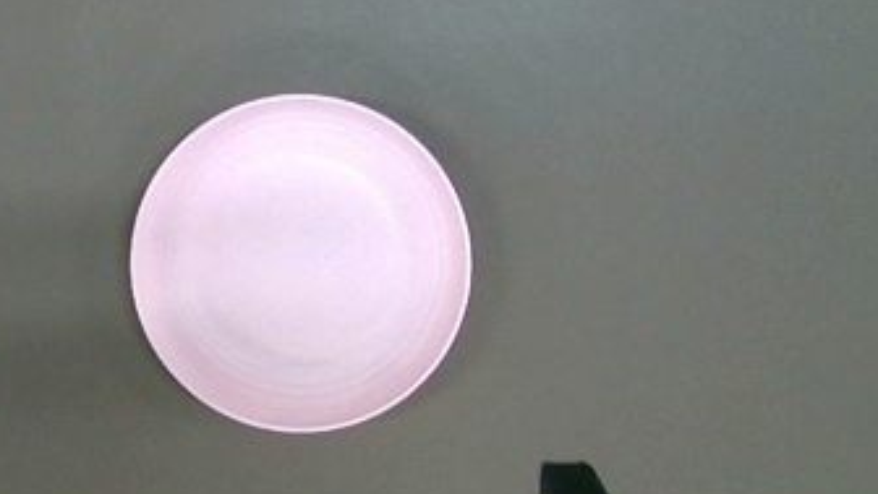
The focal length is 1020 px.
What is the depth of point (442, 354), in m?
0.58
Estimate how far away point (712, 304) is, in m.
0.60
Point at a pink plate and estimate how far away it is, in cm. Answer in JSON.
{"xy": [299, 254], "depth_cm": 59.7}
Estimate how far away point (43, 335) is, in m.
0.61
